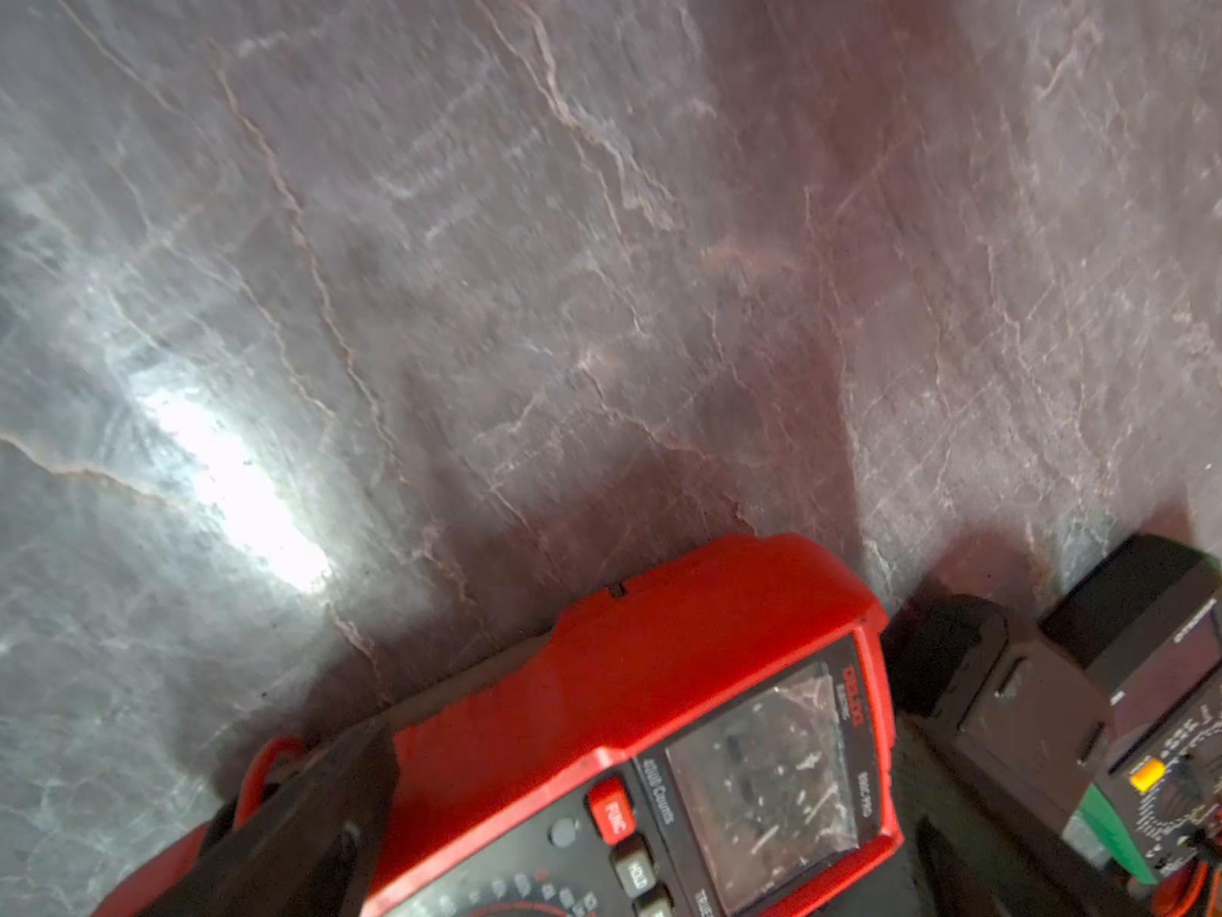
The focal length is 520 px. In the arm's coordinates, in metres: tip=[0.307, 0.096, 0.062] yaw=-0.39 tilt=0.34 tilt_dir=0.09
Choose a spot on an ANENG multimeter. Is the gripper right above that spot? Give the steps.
ANENG multimeter: at (661, 775)
Where the gripper would land: (634, 730)
Error right in the image ~ 0.005 m
Error up in the image ~ -0.009 m
Image right, in the arm's axes = (cos(yaw), sin(yaw)) = (cos(-0.39), sin(-0.39)) = (0.925, -0.380)
Image up, in the arm's axes = (-sin(yaw), cos(yaw)) = (0.380, 0.925)
Move = error right * image right + error up * image up = 0.005 * (0.925, -0.380) + (-0.009) * (0.380, 0.925) = (0.001, -0.010) m
Target = tip + move = (0.307, 0.096) + (0.001, -0.010) = (0.308, 0.086) m
Distance to move = sqrt(0.001**2 + (-0.010)**2) = 0.010 m
Lined up (within 0.02 m)? 0.010 < 0.02, so yes
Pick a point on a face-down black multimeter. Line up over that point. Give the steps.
Face-down black multimeter: at (1094, 708)
Where the gripper would land: (634, 730)
Error right in the image ~ 0.146 m
Error up in the image ~ -0.039 m, after correcting for the viewing angle (in raw pixels, the point is above the landing spot)
Image right, in the arm's axes = (cos(yaw), sin(yaw)) = (cos(-0.39), sin(-0.39)) = (0.925, -0.380)
Image up, in the arm's axes = (-sin(yaw), cos(yaw)) = (0.380, 0.925)
Move = error right * image right + error up * image up = 0.146 * (0.925, -0.380) + (-0.039) * (0.380, 0.925) = (0.120, -0.092) m
Target = tip + move = (0.307, 0.096) + (0.120, -0.092) = (0.427, 0.004) m
Distance to move = sqrt(0.120**2 + (-0.092)**2) = 0.151 m
Lined up to begin with (within 0.02 m)? 0.151 >= 0.02, so no
